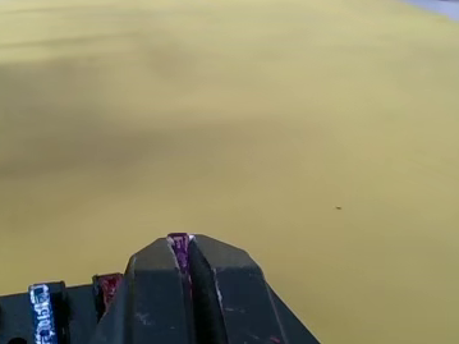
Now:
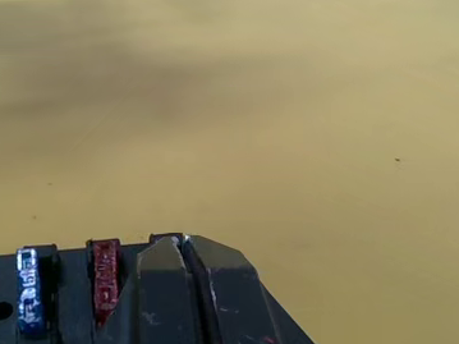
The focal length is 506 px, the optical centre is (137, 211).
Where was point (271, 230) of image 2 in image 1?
hidden
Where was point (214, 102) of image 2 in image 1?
[180, 156]
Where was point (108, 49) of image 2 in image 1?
[82, 107]
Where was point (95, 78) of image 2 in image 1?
[69, 134]
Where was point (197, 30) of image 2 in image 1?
[166, 89]
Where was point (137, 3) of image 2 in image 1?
[111, 65]
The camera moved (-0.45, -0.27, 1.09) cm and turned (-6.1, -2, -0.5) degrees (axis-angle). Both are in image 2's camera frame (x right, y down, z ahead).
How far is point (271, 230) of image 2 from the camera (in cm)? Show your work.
In image 1: hidden, so can't triangulate
Depth ≈ 15.3 cm
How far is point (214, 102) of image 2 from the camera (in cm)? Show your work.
In image 1: (180, 156)
Lens distortion: small
Corrected for the turn = (180, 156) rotated by (6.1, 2, 0.5) degrees = (200, 101)
Shift in x = 200 - 214 = -14 px
Pixels from centre = 200 - 137 = 63 px
Depth = (focal length × move right - pixels from centre × move ahead) / shift = (506 × (-0.45) - 63 × 1.09) / (-14) = (-227.7 - 68.67) / (-14) = -296.37 / (-14) = 21.2 cm
